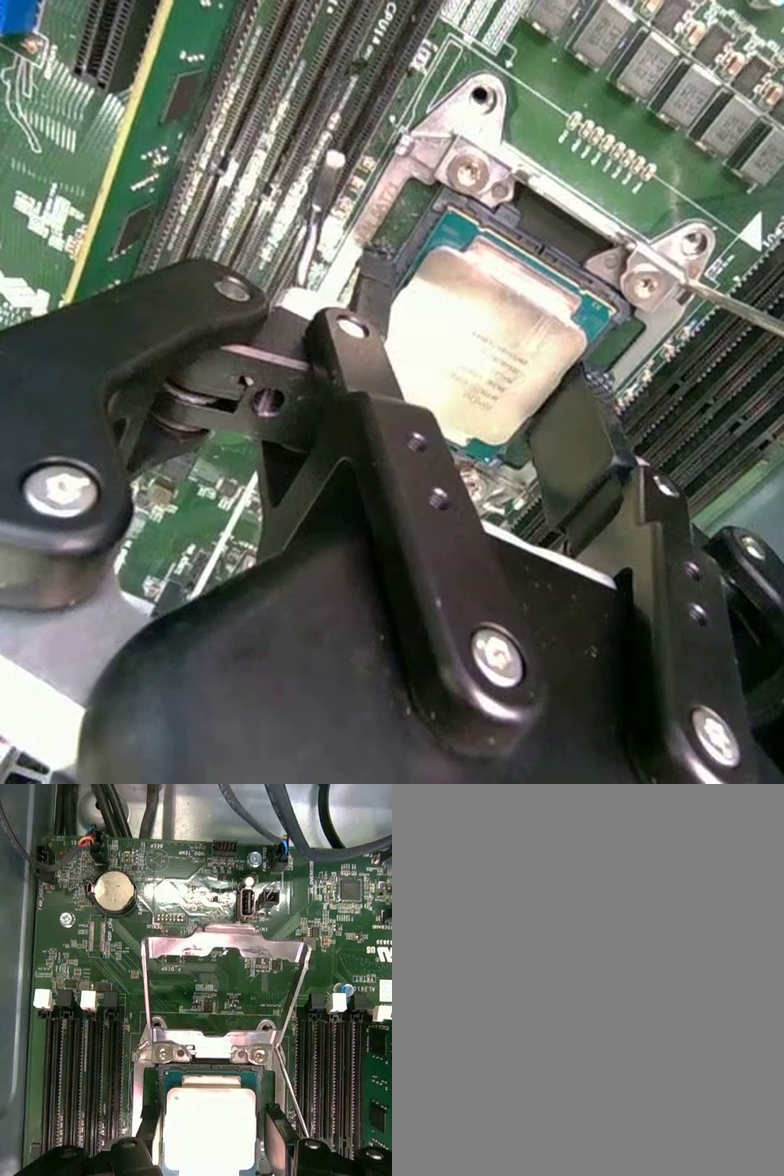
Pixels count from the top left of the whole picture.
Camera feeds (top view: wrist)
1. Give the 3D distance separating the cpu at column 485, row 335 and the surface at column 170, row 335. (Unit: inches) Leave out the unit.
3.1
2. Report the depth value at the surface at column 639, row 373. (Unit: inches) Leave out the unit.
6.2
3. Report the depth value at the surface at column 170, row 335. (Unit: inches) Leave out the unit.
3.5
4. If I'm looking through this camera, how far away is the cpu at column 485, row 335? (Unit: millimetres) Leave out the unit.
147
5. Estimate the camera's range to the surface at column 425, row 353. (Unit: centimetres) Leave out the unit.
15.1
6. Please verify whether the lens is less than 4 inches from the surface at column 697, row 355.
no
